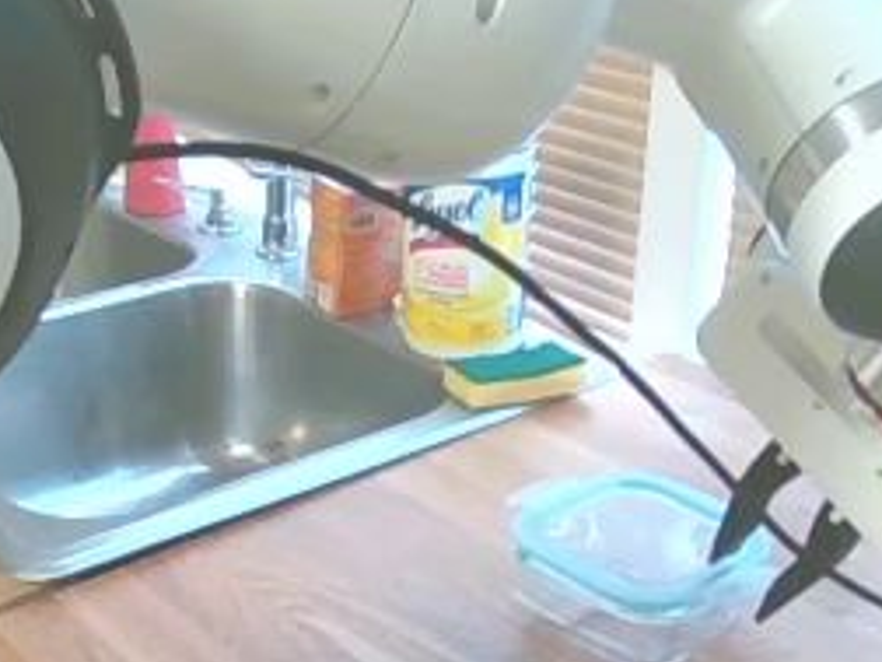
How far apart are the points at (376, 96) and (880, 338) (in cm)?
24.9
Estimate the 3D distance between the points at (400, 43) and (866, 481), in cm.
39.6
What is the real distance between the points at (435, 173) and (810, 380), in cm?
34.0
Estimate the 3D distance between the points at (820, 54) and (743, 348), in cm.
20.2
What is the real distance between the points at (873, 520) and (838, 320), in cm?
17.5
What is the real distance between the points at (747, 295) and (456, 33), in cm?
37.3
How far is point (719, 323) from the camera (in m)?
0.698
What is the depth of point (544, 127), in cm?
38.2
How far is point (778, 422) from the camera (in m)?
0.687
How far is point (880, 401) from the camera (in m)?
0.623
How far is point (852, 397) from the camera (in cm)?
65.1
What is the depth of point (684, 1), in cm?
51.1
